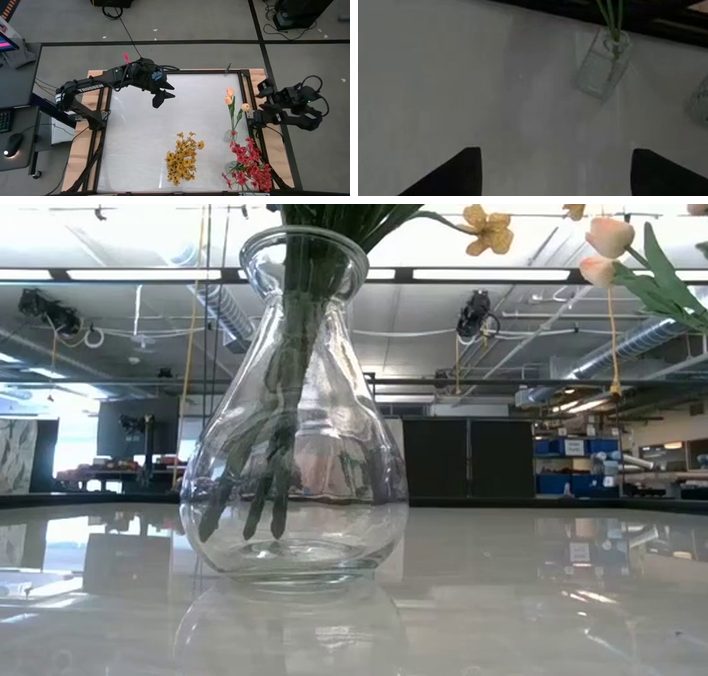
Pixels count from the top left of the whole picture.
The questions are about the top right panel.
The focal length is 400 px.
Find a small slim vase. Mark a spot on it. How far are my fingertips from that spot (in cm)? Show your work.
Where the fingertips would meet: at (561, 169), depth ~ 11.0 cm
Small slim vase: at (601, 66), depth ~ 51.0 cm
Forward = object depth - fingertip depth = 51.0 - 11.0 = 40.0 cm
Right of the fingertips ~ 8.8 cm
Down from the fingertips ~ -6.2 cm
Straight-line distance = sqrt(forward**2 + right**2 + down**2) = sqrt(40.0**2 + 8.8**2 + (-6.2)**2) = 41.4 cm
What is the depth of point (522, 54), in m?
0.570
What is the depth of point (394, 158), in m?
0.438
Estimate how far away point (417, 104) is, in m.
0.485
